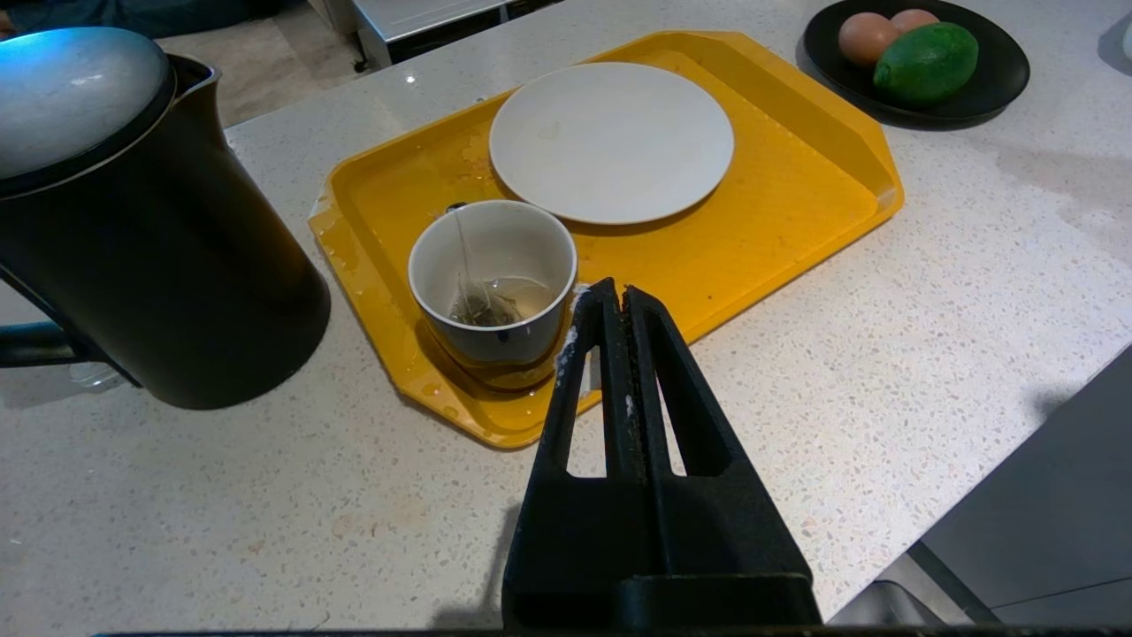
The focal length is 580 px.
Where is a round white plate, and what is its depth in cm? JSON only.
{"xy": [611, 142], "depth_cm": 48.9}
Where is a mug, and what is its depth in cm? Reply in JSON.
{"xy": [516, 240], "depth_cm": 34.2}
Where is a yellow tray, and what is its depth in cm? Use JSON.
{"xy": [807, 193], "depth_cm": 46.6}
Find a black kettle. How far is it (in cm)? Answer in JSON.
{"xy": [151, 253], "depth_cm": 27.9}
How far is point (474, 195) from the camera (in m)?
0.468
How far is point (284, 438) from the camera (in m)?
0.356
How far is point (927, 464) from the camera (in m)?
0.341
